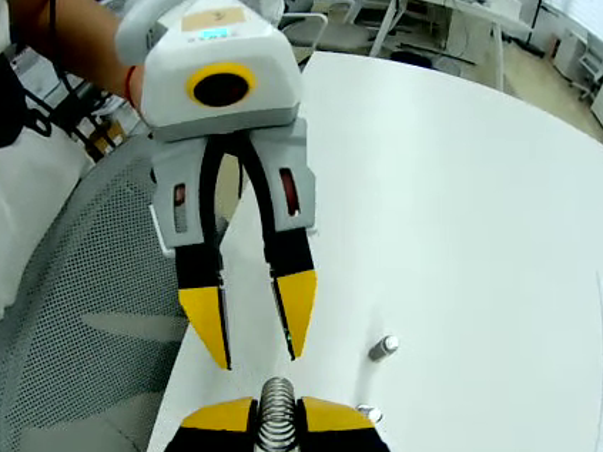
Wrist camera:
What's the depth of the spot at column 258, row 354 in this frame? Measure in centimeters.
27.5 cm
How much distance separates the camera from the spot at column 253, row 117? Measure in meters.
0.144 m
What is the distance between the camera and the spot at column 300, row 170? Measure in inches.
6.4 in
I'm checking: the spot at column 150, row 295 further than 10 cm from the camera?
Yes
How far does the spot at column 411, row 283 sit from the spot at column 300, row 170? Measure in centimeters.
21.4 cm
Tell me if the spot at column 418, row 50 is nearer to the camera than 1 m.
No
